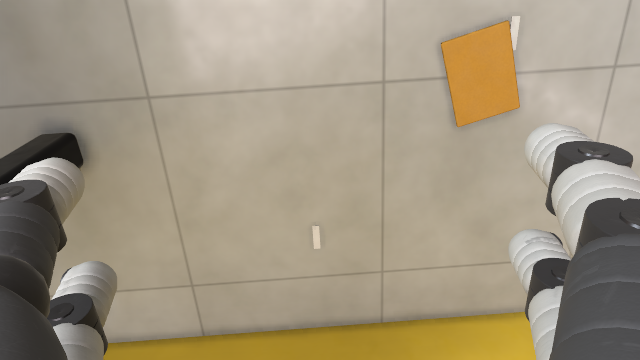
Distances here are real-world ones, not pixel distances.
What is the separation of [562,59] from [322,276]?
902mm

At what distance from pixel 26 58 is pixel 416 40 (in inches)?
37.28

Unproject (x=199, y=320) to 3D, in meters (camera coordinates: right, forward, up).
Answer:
(-0.396, 1.395, -0.461)

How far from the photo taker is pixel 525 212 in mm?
1273

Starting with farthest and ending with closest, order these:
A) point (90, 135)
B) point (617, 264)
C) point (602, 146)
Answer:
point (90, 135), point (602, 146), point (617, 264)

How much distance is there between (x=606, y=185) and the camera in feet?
0.285

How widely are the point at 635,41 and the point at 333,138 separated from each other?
799mm

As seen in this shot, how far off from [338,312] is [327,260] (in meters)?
0.214

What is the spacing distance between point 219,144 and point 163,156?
6.15 inches

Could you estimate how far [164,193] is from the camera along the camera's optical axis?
1.193 m

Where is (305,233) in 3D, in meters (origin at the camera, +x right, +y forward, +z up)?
(-0.043, 1.270, -0.160)

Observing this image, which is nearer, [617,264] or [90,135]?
[617,264]

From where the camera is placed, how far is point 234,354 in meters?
1.346

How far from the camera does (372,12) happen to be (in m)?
1.015

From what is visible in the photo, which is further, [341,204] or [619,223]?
[341,204]

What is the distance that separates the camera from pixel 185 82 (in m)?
1.065

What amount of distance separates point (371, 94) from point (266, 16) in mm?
322

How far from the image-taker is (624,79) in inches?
43.79

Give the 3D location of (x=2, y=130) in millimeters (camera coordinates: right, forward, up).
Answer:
(-819, 1097, 128)

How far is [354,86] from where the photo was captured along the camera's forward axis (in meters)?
1.089

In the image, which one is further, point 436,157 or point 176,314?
point 176,314

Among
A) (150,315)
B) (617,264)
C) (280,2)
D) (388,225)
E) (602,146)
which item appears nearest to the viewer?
(617,264)

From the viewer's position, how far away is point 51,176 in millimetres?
113
